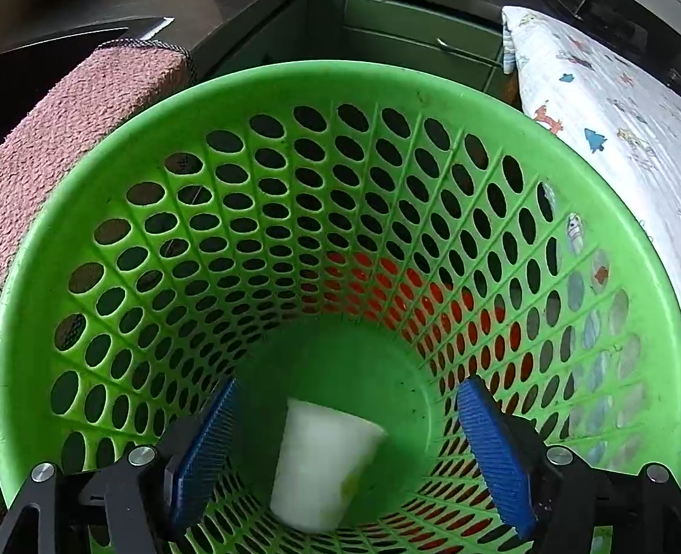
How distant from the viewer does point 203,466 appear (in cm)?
7.8

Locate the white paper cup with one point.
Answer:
(324, 468)

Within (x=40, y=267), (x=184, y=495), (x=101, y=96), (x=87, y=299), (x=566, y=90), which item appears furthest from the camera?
(x=566, y=90)

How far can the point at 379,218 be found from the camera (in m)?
0.233

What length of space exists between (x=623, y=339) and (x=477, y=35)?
53.0cm

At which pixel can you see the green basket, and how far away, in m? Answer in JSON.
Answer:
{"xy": [643, 282], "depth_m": 0.124}

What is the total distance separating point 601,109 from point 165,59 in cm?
34.5

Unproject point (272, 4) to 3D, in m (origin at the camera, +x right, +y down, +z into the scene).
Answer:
(-0.079, -0.309, 0.334)

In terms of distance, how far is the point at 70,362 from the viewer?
0.111m

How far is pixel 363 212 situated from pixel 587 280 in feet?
0.456

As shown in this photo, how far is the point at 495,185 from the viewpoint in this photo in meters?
0.187

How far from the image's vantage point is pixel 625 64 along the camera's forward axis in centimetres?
36.9

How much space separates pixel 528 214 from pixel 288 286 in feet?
0.557

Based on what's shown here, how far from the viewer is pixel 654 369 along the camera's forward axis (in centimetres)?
10.9

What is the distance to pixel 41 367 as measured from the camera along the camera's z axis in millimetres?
95

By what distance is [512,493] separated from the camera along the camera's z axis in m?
0.068

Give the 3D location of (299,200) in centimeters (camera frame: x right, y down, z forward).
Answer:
(-2.5, -4.7, 22.3)

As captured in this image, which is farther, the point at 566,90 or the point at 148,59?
the point at 566,90

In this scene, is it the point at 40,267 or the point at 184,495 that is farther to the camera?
the point at 40,267
